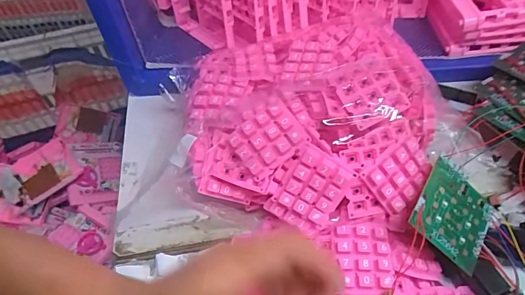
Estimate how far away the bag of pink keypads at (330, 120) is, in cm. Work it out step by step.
Opposite edges: (186, 123), (436, 123)
Real size ≈ 23.8 cm
Size in the image = 436 − 186 = 250 px
Focal length ≈ 370 px
Depth = focal length × real size ÷ size in the image = 370 × 23.8 ÷ 250 = 35.2 cm
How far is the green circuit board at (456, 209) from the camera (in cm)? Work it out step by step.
Opposite edges: (439, 157), (471, 275)
Real size ≈ 9.9 cm
Size in the image = √((471 − 439)² + (275 − 157)²) = 122 px
Depth = focal length × real size ÷ size in the image = 370 × 9.9 ÷ 122 = 30.0 cm
